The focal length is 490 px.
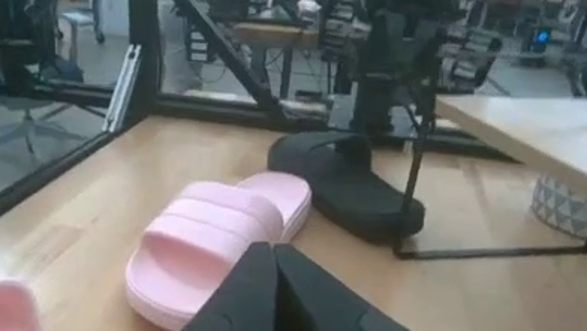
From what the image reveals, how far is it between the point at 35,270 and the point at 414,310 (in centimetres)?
29.7

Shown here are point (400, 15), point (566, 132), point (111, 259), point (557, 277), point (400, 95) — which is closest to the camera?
point (566, 132)

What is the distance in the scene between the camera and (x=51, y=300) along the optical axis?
32.7cm

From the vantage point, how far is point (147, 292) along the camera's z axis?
1.012 feet

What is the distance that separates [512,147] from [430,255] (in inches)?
6.52

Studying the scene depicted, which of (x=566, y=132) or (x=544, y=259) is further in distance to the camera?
(x=544, y=259)

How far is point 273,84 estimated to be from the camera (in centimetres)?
76.2

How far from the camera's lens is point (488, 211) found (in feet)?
1.83

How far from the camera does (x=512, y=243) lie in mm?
497

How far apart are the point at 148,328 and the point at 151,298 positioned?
27 mm

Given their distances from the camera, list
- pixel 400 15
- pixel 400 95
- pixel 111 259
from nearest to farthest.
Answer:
1. pixel 111 259
2. pixel 400 15
3. pixel 400 95

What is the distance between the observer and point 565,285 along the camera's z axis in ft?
1.43

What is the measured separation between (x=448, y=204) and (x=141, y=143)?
15.46 inches

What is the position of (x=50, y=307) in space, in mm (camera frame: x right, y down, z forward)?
(-173, 101, 319)

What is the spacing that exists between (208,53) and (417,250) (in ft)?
1.50

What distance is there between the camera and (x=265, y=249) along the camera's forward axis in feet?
0.33

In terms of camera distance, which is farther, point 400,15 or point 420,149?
point 400,15

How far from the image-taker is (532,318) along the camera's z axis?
387 mm

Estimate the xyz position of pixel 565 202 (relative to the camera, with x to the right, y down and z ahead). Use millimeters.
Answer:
(268, 39, 528)

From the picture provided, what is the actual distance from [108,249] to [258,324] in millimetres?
367

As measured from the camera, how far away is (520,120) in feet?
1.18

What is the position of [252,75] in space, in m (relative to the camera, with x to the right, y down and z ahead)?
(-0.065, -0.134, 0.739)

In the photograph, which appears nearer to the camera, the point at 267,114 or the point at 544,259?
the point at 544,259
